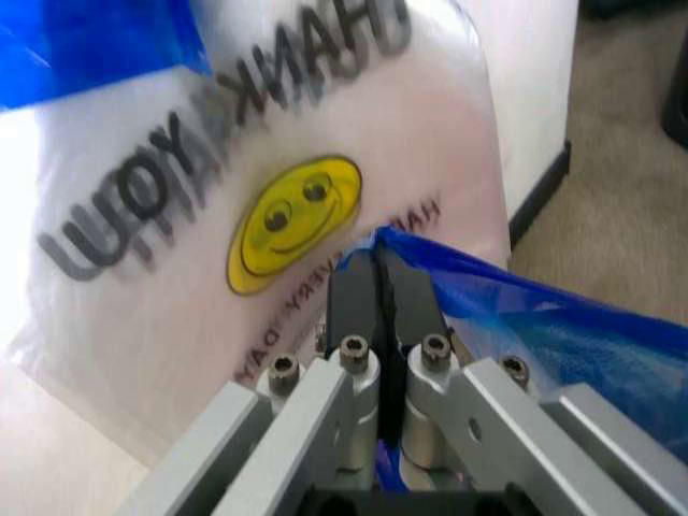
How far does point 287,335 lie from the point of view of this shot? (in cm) 31.5
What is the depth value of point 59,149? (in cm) 17.6
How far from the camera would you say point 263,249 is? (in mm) 278
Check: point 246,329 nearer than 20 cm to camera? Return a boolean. false
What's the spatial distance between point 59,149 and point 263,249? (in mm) 135
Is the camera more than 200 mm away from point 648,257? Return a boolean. true
